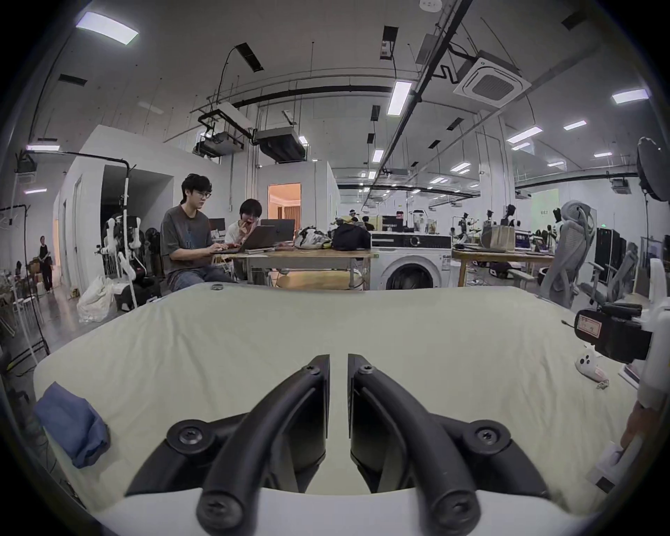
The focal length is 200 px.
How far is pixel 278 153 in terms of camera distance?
16.277ft

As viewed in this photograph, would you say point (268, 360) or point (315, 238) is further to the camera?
point (315, 238)

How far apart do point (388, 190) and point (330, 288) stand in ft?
23.592

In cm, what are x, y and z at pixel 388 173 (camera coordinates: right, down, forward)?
(218.4, -385.7, 733.4)

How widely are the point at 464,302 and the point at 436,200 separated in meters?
8.089

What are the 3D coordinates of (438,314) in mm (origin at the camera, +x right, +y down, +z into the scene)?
(379, 169, 653)

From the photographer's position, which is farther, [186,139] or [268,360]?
[186,139]

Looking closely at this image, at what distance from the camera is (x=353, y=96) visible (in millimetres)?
4522

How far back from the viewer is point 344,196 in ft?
25.007

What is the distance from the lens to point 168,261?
110.1 centimetres

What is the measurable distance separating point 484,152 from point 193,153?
8.904 metres

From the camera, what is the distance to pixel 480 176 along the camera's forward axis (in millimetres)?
5092

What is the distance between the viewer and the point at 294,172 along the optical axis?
5.756 m

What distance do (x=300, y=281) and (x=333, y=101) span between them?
20.193 ft

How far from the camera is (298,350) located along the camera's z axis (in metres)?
0.461

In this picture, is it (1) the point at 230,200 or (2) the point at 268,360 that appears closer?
(2) the point at 268,360

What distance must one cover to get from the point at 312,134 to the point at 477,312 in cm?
798.7

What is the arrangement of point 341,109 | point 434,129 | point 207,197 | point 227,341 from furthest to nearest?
1. point 434,129
2. point 341,109
3. point 207,197
4. point 227,341

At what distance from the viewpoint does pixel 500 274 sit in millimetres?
3194

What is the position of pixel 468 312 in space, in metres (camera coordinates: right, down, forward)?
(0.511, 0.168, 0.644)

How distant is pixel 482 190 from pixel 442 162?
246.3 cm

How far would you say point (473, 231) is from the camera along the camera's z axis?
17.848ft

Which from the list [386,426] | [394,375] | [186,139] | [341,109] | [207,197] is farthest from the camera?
[341,109]
